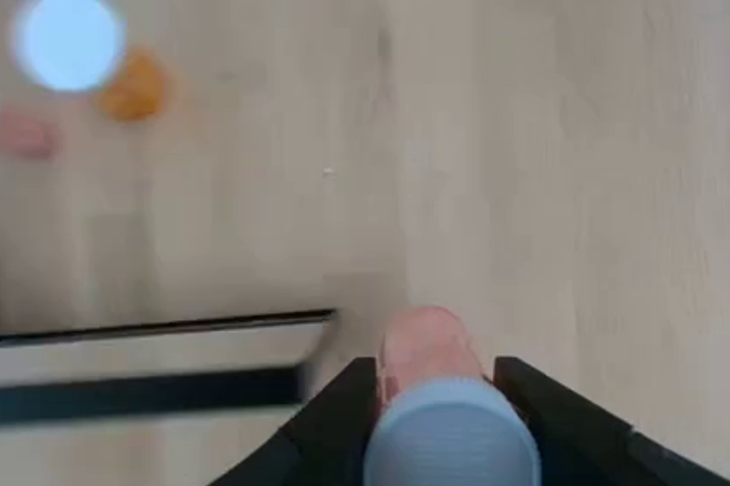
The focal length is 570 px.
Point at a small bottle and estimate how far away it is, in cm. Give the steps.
Location: (453, 459)
Edge pixels: (374, 430), (539, 455)
Apparent size = √((539 − 374)² + (455 − 430)²) = 167 px
Real size ≈ 2.2 cm
Depth = focal length × real size / apparent size = 570 × 2.2 / 167 = 7.5 cm
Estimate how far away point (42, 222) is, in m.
0.316
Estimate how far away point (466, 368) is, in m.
0.088
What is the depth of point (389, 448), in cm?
7.4
